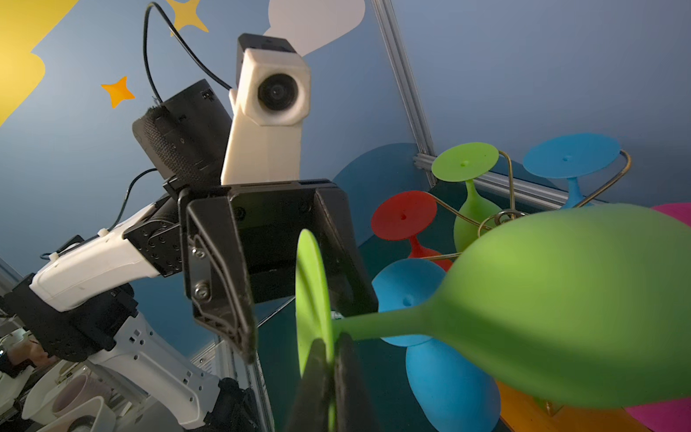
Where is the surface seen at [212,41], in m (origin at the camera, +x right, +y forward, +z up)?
(-0.300, 0.612, 0.369)

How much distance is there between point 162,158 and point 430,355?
27.8 centimetres

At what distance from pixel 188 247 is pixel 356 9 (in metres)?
0.78

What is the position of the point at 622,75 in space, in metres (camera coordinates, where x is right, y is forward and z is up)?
(0.413, 0.452, 0.199)

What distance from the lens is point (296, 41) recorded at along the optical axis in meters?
0.69

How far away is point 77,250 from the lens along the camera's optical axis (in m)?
0.32

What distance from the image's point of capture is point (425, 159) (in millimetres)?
948

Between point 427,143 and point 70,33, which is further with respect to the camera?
point 427,143

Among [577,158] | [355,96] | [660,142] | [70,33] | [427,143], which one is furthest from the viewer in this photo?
[427,143]

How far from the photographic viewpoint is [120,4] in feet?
1.70

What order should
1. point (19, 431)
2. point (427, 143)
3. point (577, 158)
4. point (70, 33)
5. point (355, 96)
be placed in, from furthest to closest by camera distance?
1. point (19, 431)
2. point (427, 143)
3. point (355, 96)
4. point (70, 33)
5. point (577, 158)

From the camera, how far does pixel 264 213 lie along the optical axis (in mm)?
174

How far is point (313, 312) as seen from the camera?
10.7 centimetres

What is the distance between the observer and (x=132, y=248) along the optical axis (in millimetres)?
287

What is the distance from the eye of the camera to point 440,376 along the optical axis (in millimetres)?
289

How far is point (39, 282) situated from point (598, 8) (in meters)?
0.80

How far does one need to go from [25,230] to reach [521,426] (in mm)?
947

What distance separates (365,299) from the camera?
16.5cm

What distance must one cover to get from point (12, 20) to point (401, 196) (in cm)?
74.4

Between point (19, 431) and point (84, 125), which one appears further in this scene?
point (19, 431)

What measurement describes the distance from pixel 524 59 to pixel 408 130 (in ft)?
1.32

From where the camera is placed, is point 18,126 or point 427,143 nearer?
point 18,126

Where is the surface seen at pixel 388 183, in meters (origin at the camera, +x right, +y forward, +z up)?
(0.134, 0.943, 0.102)
